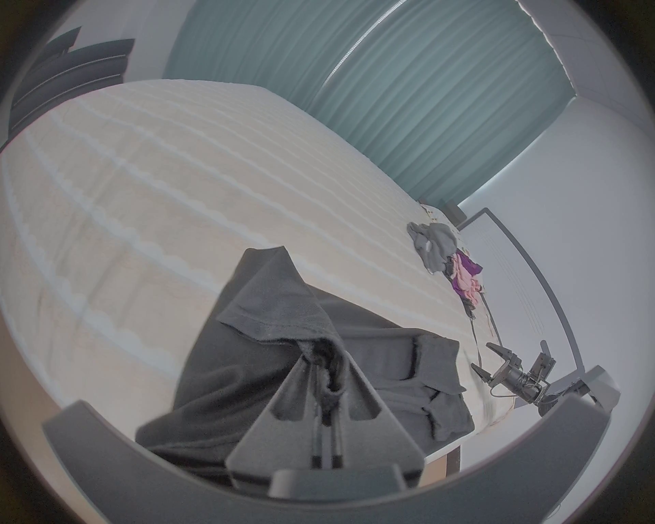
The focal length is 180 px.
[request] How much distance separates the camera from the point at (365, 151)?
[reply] 135.8 cm
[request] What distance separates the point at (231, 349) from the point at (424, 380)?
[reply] 24.9 cm
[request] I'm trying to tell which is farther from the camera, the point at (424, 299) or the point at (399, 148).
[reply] the point at (399, 148)
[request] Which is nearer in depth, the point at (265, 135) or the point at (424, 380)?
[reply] the point at (424, 380)
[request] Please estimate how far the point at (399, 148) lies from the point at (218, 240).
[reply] 164.1 cm
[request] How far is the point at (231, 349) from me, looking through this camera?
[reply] 11.9 cm
